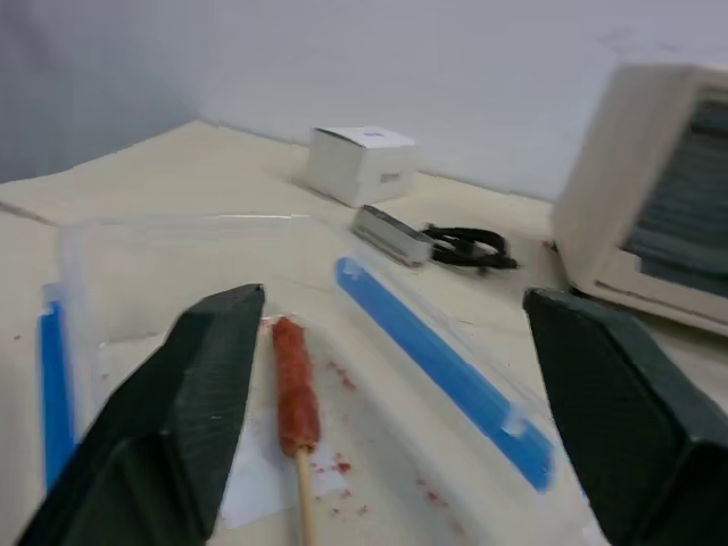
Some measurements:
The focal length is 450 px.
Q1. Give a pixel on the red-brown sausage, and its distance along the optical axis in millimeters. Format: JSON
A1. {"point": [294, 381], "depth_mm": 208}

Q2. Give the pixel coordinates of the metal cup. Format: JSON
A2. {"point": null}

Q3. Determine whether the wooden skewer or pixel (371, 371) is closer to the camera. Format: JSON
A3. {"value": "wooden skewer"}

